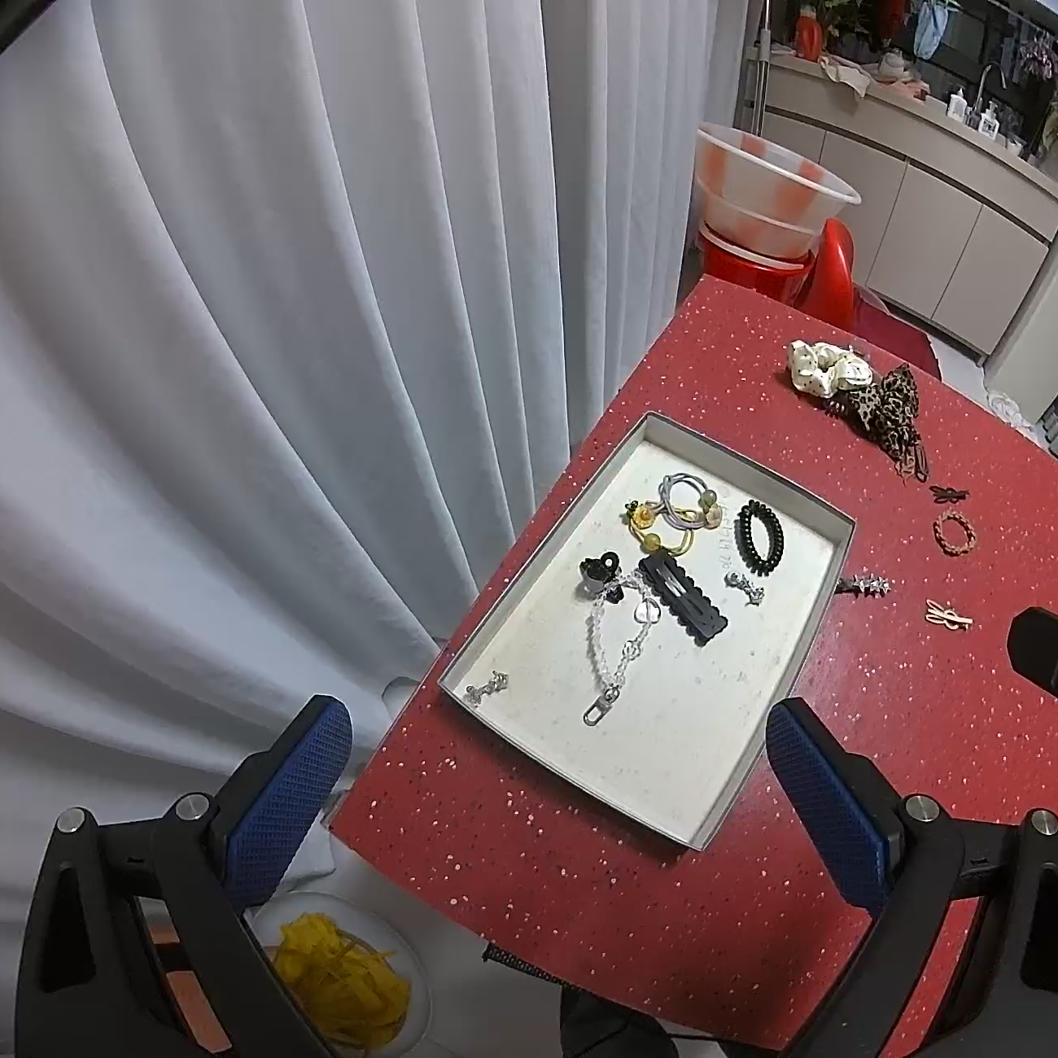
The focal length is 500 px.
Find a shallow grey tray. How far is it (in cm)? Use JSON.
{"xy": [675, 776], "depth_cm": 31.6}
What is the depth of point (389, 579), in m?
0.650
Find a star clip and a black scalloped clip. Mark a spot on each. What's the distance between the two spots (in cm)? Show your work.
Star clip: pixel (862, 584), depth ≈ 36.8 cm
Black scalloped clip: pixel (684, 601), depth ≈ 37.2 cm
Gap in the image plane ≈ 16.1 cm
Depth gap = 37.2 - 36.8 = 0.4 cm
Total distance = √(gap in the image plane² + depth gap²) = √(16.1² + 0.4²) = 16.1 cm
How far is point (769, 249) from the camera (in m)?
1.017
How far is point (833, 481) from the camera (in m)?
0.429
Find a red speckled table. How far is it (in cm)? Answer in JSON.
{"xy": [918, 732], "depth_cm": 31.3}
